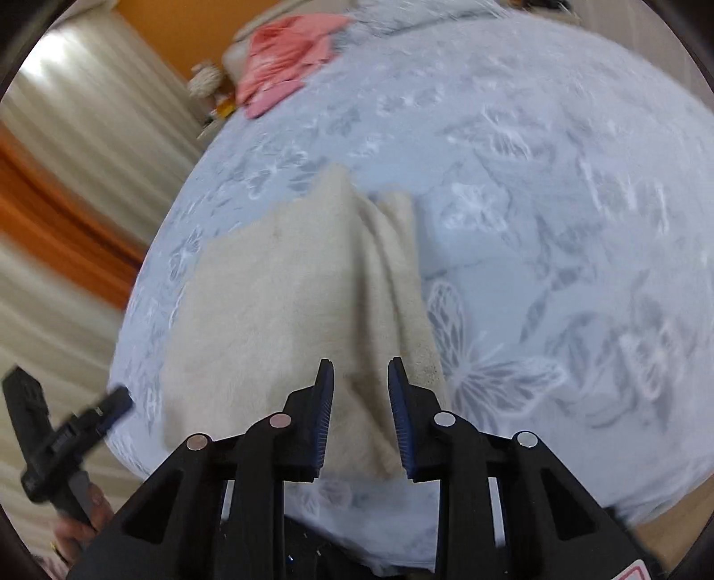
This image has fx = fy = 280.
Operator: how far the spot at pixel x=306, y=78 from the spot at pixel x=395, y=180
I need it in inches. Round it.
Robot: It's about 37in.
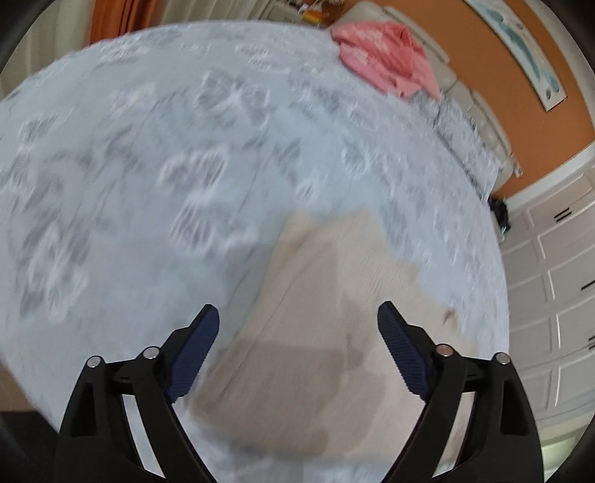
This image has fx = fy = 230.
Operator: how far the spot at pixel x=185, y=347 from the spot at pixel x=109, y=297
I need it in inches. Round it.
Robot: It's about 4in.
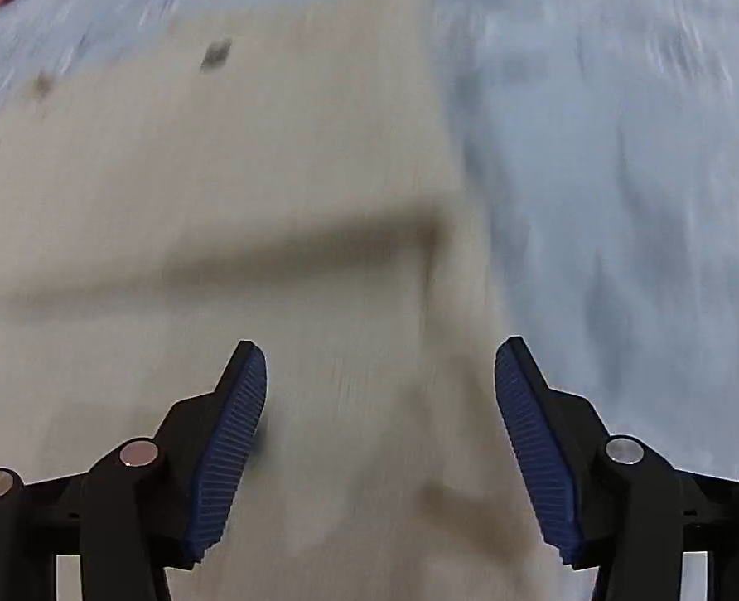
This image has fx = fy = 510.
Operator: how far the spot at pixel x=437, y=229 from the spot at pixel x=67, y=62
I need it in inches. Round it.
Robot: It's about 16in.
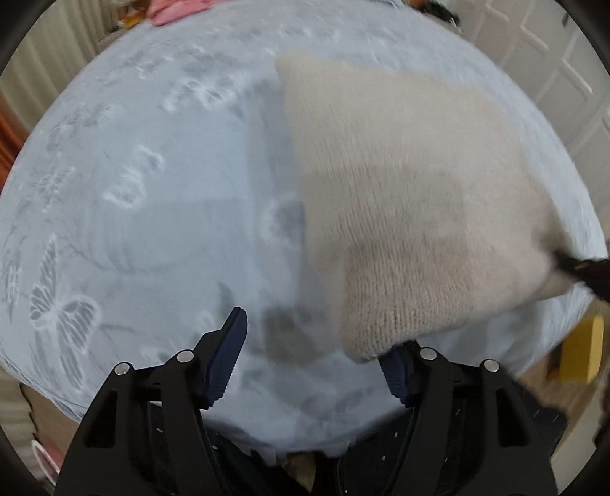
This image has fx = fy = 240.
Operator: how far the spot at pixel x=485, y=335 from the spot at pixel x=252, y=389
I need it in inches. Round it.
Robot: It's about 7in.
